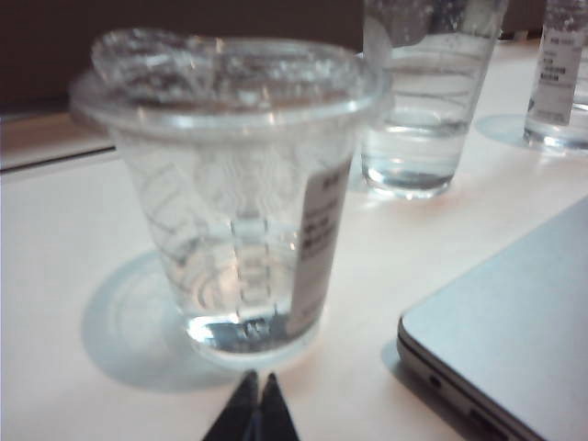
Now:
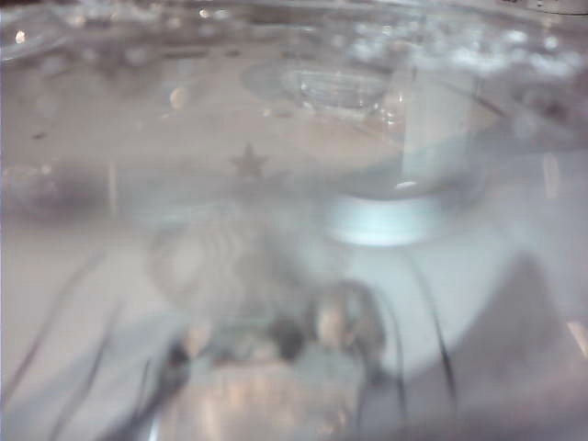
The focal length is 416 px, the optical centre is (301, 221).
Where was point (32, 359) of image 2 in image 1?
out of view
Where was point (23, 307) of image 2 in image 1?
out of view
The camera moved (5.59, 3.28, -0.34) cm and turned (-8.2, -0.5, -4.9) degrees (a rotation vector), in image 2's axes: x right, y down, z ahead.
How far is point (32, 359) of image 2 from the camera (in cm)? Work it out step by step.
Match in image 1: out of view, so can't triangulate
Depth by eye ~ 12.7 cm
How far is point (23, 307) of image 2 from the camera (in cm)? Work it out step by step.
Match in image 1: out of view, so can't triangulate
Depth by eye ~ 14.1 cm
